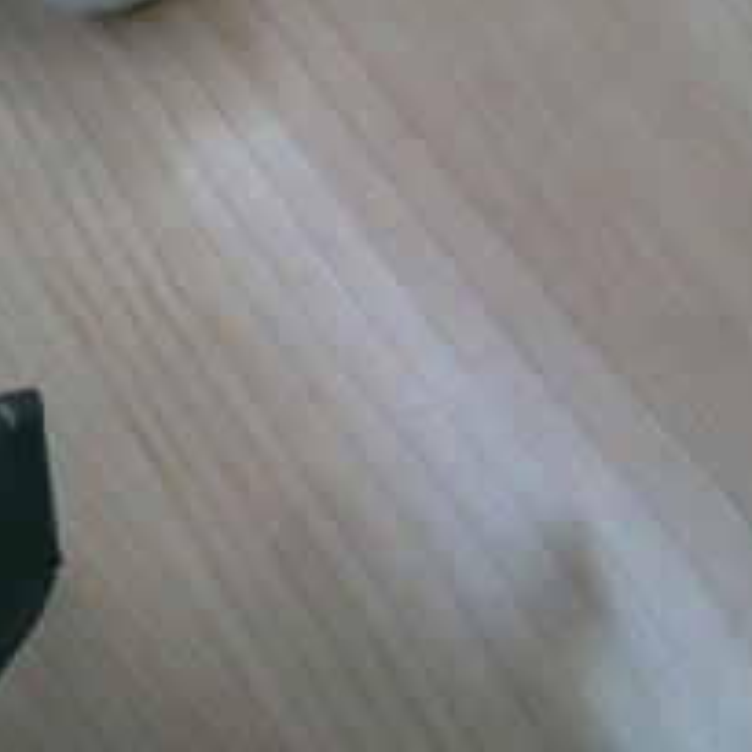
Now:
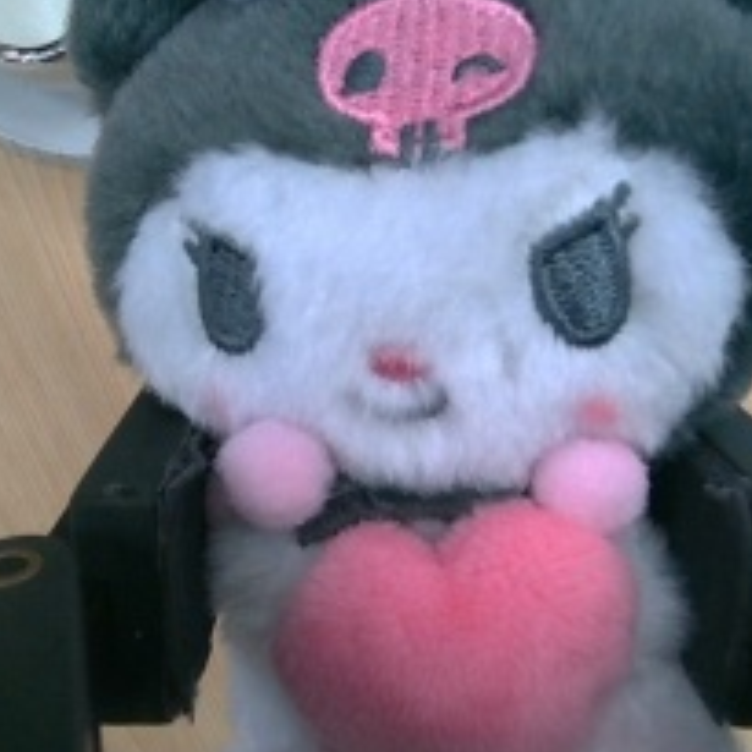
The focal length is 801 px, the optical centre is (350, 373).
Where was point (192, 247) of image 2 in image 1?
moved
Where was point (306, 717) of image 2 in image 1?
out of view
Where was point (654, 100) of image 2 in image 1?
out of view
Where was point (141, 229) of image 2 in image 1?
moved
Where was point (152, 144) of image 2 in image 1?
moved
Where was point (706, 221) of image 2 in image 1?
out of view
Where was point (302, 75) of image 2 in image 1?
out of view
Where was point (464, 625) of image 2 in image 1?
out of view
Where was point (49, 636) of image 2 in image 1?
on the gripper
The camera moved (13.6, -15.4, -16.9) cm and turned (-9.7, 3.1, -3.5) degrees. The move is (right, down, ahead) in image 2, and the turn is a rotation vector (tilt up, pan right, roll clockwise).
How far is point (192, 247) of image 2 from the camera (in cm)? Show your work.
Same point in image 1: it moved, so can't triangulate
Depth: about 7.4 cm
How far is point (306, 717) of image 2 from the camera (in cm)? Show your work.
Same point in image 1: out of view, so can't triangulate
Depth: about 7.4 cm
